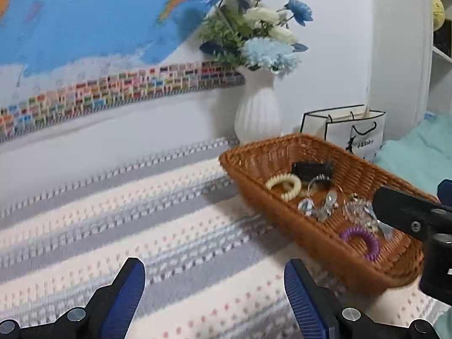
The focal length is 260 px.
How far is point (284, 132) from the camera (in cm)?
65.2
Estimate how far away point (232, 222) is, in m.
0.342
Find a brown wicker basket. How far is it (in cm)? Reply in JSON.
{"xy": [251, 164], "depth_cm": 38.6}
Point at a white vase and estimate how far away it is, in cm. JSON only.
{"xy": [258, 115], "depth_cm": 45.5}
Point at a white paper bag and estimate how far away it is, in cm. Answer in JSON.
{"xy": [352, 128], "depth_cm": 61.2}
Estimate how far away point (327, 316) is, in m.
0.071
